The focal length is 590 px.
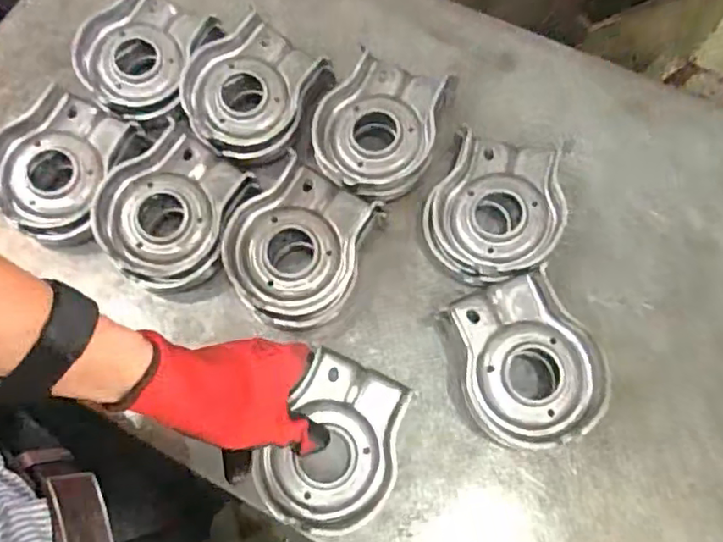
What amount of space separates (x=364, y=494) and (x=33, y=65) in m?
0.526

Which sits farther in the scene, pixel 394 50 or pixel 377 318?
pixel 394 50

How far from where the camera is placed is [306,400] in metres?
0.450

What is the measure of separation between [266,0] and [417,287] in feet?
1.156

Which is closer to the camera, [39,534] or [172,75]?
[39,534]

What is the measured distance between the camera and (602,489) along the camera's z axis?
0.450 m

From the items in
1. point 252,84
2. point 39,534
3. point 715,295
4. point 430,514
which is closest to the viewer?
point 39,534

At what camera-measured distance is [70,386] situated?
0.308 meters

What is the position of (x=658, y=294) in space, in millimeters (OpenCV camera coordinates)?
(246, 19, 494)

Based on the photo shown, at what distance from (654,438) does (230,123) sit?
43.5 cm

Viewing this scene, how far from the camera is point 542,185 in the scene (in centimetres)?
50.1

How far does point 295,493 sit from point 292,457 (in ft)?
0.082

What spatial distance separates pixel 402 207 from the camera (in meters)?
0.534

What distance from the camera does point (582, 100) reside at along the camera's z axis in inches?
21.38

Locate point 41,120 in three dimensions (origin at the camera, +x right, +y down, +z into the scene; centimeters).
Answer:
(-28.6, -13.4, 53.1)

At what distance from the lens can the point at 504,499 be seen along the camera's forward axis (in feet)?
1.463

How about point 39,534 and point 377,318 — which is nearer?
point 39,534

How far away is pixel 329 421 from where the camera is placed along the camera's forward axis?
0.450 metres

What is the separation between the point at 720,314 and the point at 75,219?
1.768ft

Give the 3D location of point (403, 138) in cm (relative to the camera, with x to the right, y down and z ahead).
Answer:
(3.6, -11.4, 51.2)

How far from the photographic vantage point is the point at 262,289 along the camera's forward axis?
48.0 centimetres

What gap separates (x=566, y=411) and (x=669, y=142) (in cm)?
27.0

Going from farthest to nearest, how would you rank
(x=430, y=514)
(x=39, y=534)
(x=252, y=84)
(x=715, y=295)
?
(x=252, y=84)
(x=715, y=295)
(x=430, y=514)
(x=39, y=534)
